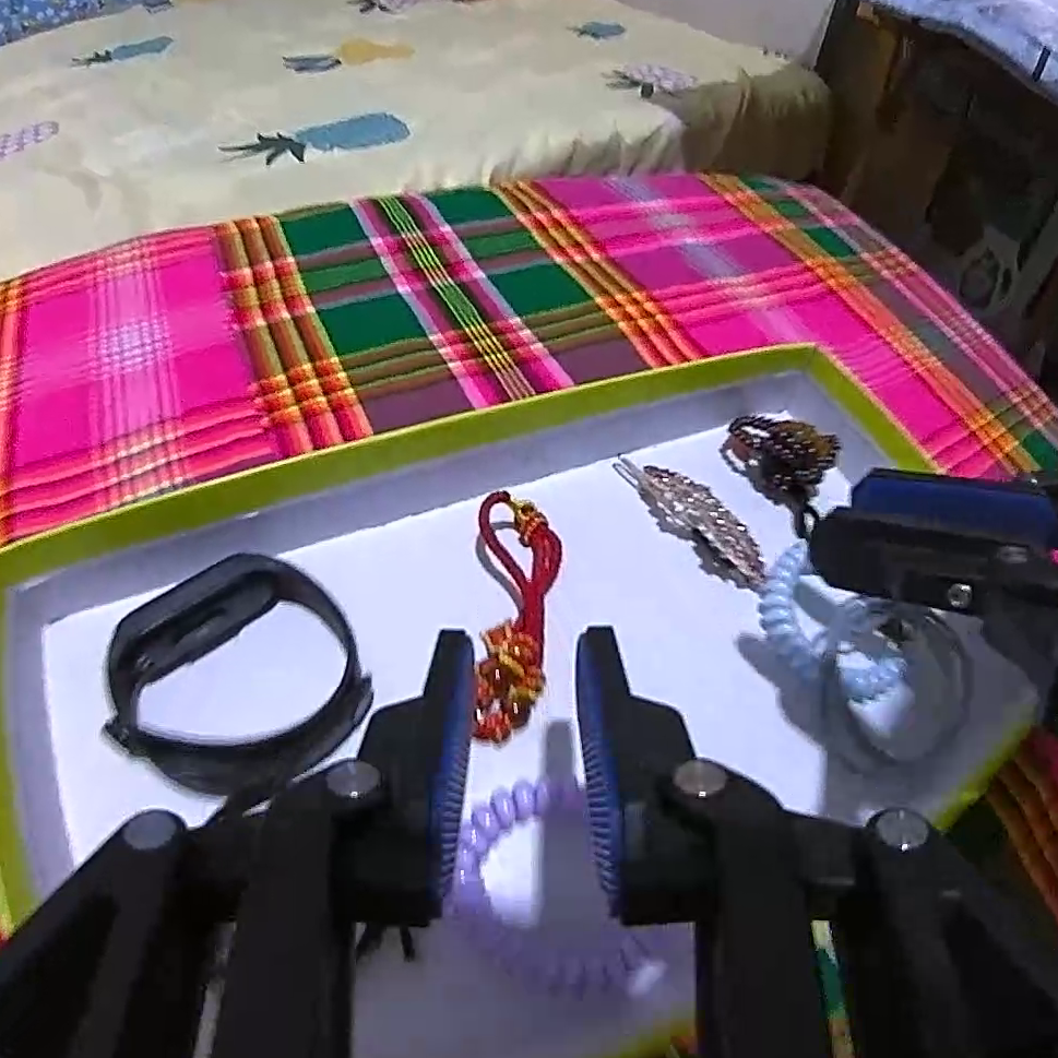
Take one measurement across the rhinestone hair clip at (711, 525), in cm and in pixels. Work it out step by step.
Physical span ~ 5.7 cm
Endpoints: (620, 459), (763, 563)
Span in the image = sqrt((763 - 620)**2 + (563 - 459)**2) = 177 px
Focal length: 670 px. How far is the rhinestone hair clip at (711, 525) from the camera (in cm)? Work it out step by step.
Distance from the camera = focal length * physical span / span in the image = 670 * 5.7 / 177 = 21.6 cm
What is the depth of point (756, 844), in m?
0.065
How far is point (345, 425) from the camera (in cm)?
21.7
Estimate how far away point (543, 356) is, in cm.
25.3
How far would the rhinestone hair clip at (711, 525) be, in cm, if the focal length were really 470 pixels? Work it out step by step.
Distance from the camera = focal length * physical span / span in the image = 470 * 5.7 / 177 = 15.1 cm
